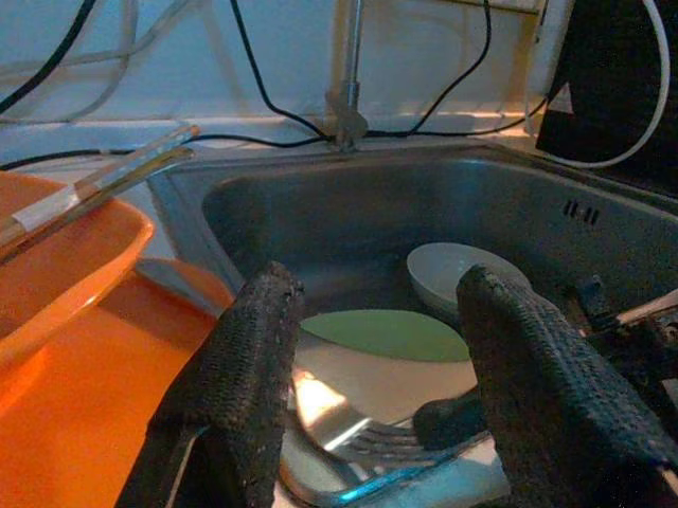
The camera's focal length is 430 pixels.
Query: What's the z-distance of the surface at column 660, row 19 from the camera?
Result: Seen from the camera, the surface at column 660, row 19 lies at a depth of 497 mm.
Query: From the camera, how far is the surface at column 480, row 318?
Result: The depth of the surface at column 480, row 318 is 92 mm.
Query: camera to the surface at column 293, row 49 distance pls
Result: Measured from the camera, the surface at column 293, row 49 is 539 mm away.
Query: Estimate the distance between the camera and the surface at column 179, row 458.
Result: The surface at column 179, row 458 lies at roughly 55 mm from the camera.
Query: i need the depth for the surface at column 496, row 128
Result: Relative to the camera, the surface at column 496, row 128 sits at a depth of 774 mm.
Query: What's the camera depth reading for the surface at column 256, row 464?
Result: The estimated depth of the surface at column 256, row 464 from the camera is 66 mm.
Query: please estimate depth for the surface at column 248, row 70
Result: The distance between the lens and the surface at column 248, row 70 is 525 mm.
